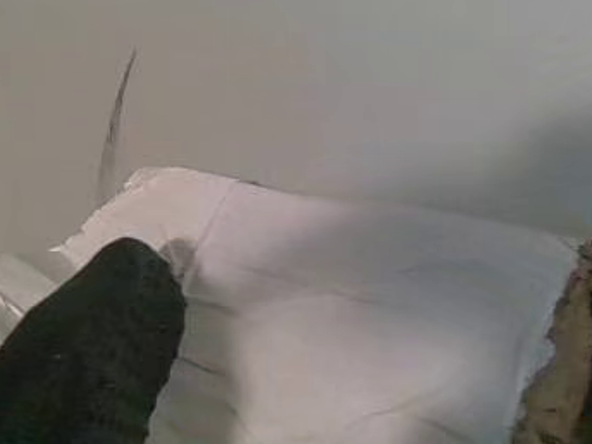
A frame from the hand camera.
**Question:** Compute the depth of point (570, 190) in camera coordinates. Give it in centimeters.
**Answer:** 11.0cm

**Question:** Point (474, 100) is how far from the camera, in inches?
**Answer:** 4.8in

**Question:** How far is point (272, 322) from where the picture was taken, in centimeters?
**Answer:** 10.0cm

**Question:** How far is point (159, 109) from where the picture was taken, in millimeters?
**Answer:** 140mm

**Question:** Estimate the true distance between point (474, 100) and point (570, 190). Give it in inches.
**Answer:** 0.9in

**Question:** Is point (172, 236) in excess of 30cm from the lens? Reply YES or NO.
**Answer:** NO

